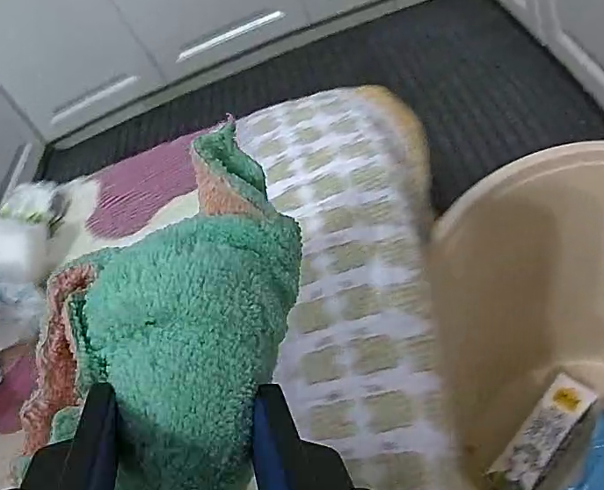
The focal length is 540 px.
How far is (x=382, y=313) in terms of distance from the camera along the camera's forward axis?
0.233m

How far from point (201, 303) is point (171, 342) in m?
0.011

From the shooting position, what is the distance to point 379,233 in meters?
0.264

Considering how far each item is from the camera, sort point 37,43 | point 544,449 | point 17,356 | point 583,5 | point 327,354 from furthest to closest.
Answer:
point 37,43
point 583,5
point 544,449
point 17,356
point 327,354

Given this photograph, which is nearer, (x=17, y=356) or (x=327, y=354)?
(x=327, y=354)

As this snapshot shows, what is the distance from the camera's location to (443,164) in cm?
102.3

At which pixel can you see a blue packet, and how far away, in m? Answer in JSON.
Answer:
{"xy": [601, 480], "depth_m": 0.388}

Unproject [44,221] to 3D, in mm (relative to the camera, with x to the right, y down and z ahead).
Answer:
(-190, -18, 370)

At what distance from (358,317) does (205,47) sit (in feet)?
4.547

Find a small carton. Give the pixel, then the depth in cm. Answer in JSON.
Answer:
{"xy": [544, 436], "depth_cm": 42.9}

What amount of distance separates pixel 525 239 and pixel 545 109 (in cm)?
76.6

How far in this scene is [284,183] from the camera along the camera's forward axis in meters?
0.311

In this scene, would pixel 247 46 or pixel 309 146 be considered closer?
pixel 309 146

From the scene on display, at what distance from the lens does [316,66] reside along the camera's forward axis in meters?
1.401

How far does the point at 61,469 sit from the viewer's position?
80mm

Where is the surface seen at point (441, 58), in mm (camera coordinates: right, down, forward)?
(354, -443, 1232)

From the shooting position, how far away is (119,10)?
1.333 metres

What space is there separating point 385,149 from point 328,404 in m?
0.156

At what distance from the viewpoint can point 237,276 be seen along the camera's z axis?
12.1 centimetres
